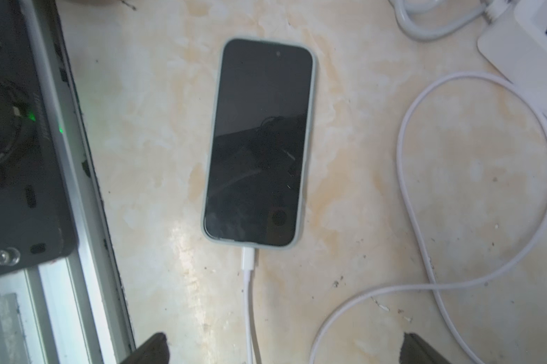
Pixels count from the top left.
Compute the distance between the fingertips and the white power strip. Roughly is fine. Answer: 25 cm, roughly.
From the jaws, how far left or right is the phone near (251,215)? Roughly is fine. Answer: That's 3 cm left.
How far should I advance the hand so its fingertips are level with the phone? Roughly is fine. Answer: That'd be 9 cm.
